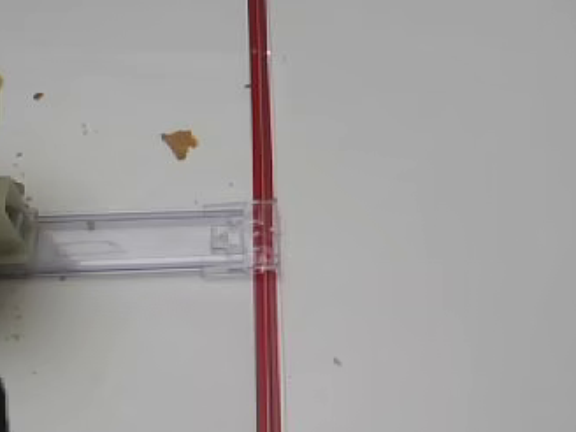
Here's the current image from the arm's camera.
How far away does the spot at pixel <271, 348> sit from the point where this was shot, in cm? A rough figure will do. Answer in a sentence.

Seen from the camera, the spot at pixel <271, 348> lies at a depth of 38 cm.

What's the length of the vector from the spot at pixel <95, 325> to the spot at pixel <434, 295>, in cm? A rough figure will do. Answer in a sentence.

The spot at pixel <434, 295> lies at a distance from the spot at pixel <95, 325> of about 15 cm.

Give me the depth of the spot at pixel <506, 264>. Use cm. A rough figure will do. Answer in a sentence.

As far as I can tell, the spot at pixel <506, 264> is 40 cm from the camera.

